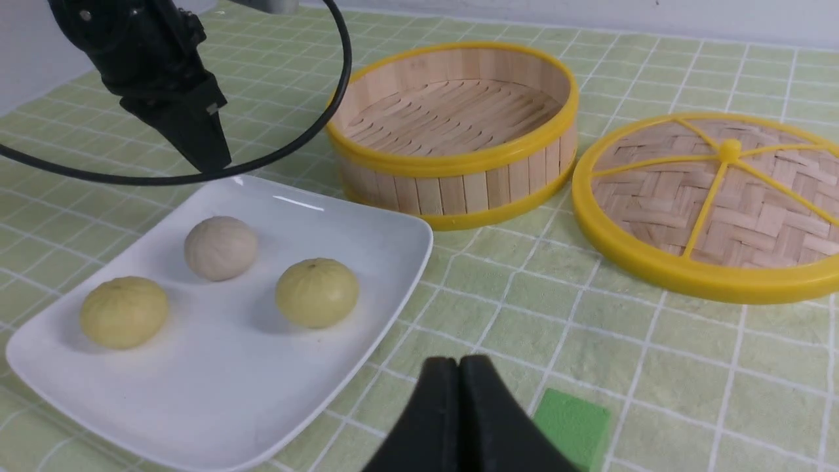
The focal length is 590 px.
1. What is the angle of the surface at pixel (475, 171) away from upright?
~2 degrees
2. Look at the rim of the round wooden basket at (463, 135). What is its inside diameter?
~8.0 inches
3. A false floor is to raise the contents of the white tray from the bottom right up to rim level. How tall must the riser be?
~0.8 inches
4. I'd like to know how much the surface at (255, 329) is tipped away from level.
~1 degree
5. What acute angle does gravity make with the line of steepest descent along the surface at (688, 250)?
~76 degrees
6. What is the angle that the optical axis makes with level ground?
~39 degrees
